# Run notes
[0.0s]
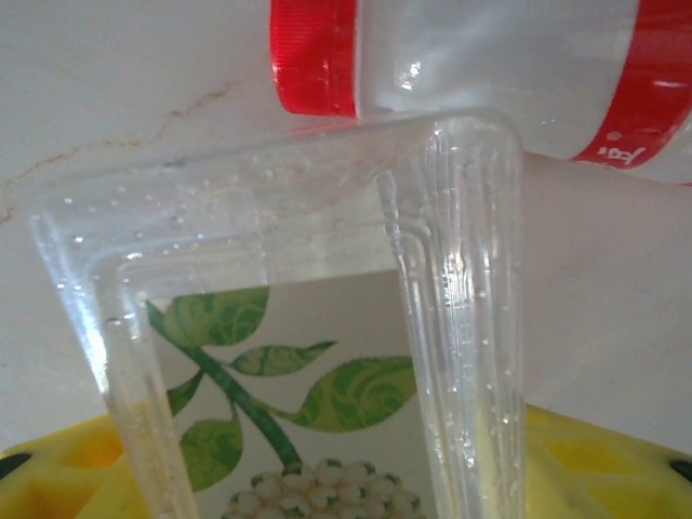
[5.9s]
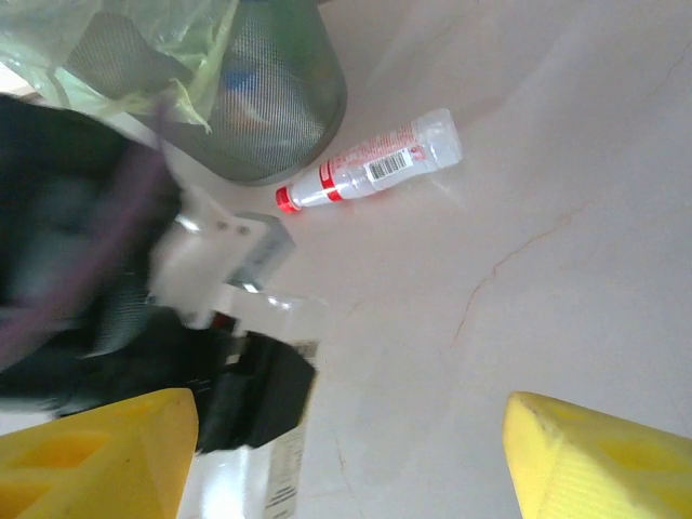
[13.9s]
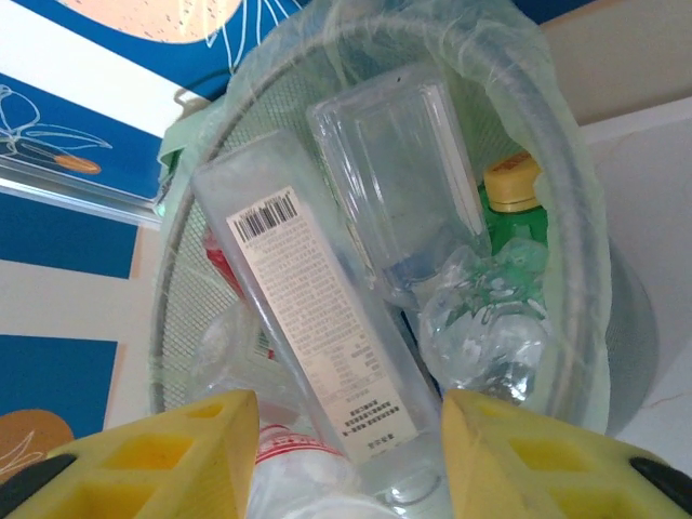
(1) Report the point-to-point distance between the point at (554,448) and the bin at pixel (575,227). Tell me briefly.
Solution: Approximately 0.062 m.
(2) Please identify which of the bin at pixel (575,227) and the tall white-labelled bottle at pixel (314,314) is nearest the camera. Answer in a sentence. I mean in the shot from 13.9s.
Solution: That would be the bin.
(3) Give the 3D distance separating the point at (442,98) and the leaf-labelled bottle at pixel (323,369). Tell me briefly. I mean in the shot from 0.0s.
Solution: Straight line: 0.053 m.
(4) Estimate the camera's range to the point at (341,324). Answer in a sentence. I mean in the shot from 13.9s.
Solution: I'd estimate 0.186 m.
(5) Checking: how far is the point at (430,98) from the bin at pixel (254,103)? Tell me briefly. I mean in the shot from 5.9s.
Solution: approx 0.204 m
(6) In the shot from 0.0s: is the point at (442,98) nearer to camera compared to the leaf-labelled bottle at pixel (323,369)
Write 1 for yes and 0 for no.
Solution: 0
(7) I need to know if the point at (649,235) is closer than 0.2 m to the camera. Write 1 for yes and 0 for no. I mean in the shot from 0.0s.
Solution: 1
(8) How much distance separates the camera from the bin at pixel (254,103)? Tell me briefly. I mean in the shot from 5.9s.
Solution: About 0.395 m.
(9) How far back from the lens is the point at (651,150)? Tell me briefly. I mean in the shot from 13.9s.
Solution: Depth: 0.349 m.
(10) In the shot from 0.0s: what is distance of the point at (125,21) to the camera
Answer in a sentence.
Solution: The depth is 0.101 m.
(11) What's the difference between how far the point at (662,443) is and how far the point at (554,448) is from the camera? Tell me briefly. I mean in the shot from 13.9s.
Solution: 0.234 m behind.
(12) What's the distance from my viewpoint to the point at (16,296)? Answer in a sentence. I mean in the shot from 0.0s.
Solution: I'd estimate 0.111 m.
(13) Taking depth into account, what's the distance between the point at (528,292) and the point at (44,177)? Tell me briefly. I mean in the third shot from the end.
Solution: approx 0.130 m
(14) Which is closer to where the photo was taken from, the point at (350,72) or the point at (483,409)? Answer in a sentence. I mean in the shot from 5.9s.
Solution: The nearer one is the point at (483,409).
